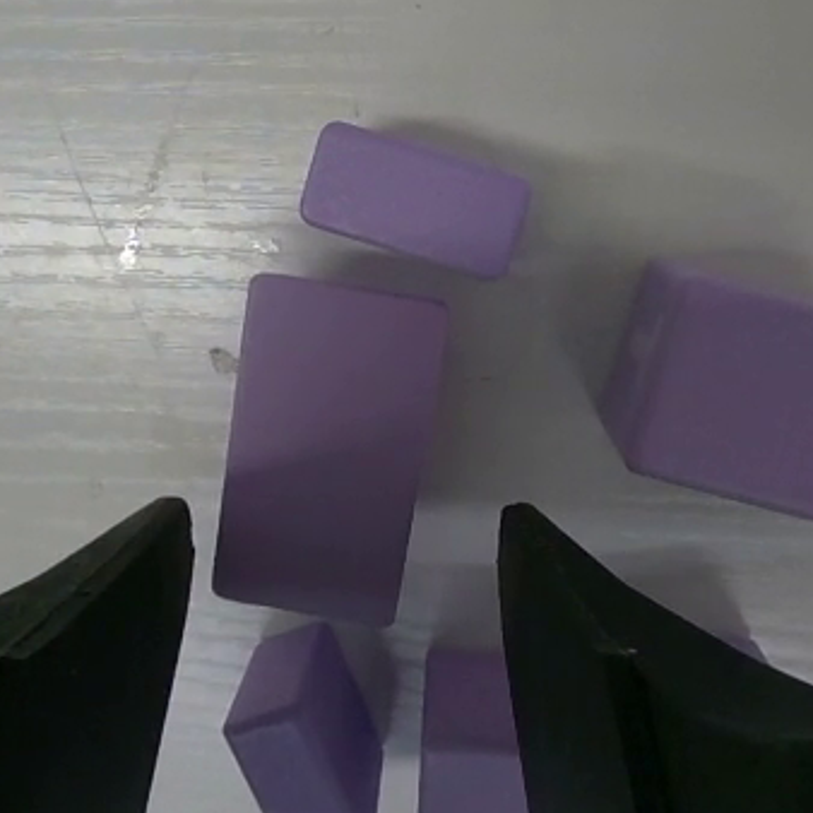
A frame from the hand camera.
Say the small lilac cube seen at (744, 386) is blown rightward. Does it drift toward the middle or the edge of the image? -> The edge
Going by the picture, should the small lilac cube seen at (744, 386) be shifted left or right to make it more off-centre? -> Right
